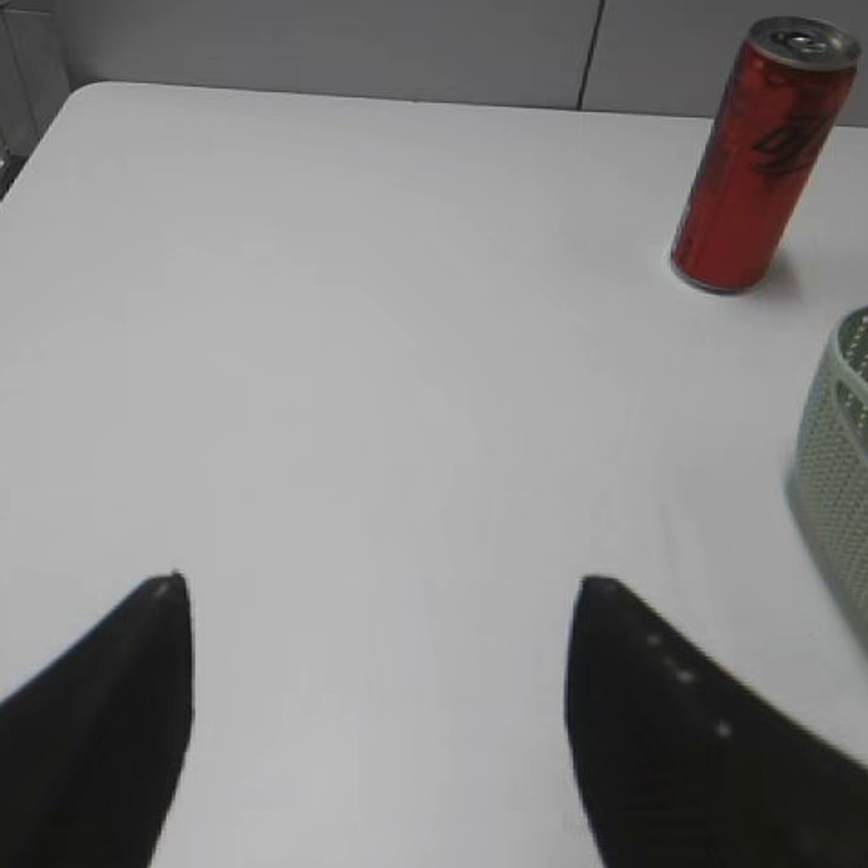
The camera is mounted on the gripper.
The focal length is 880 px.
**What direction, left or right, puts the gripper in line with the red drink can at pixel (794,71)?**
right

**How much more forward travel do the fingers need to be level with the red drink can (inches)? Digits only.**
14.1

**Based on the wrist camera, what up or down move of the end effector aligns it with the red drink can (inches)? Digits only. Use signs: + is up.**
2.9

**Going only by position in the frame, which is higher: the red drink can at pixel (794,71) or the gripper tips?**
the red drink can at pixel (794,71)

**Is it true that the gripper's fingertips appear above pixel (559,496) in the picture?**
no

